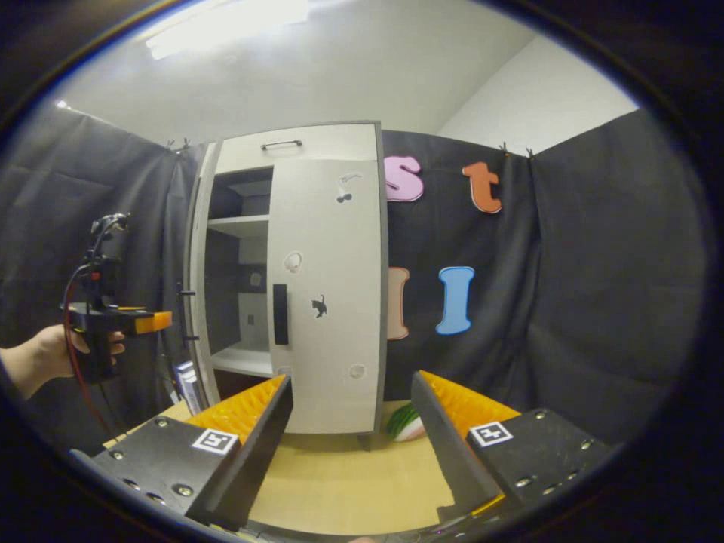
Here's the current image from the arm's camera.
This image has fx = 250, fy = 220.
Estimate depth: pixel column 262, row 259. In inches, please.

32.4 in

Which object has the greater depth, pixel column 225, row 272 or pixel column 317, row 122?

pixel column 225, row 272

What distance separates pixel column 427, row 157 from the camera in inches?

36.8 in

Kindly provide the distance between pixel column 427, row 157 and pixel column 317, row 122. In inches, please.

22.0 in

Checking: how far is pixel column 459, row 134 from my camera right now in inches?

70.5 in

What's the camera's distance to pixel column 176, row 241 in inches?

30.0 in

